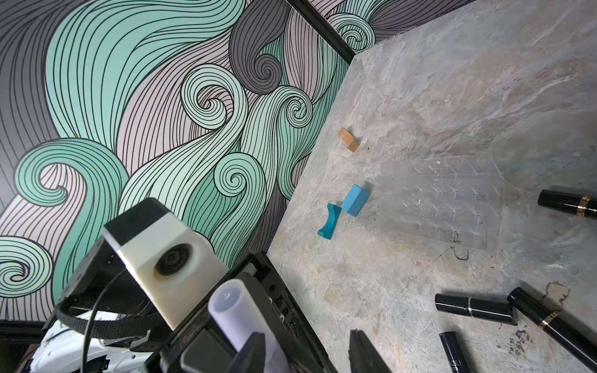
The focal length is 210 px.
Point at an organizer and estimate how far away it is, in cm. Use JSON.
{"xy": [442, 200], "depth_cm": 31.1}
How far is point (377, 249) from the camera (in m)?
0.369
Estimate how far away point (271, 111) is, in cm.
65.5
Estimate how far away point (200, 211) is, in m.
0.605
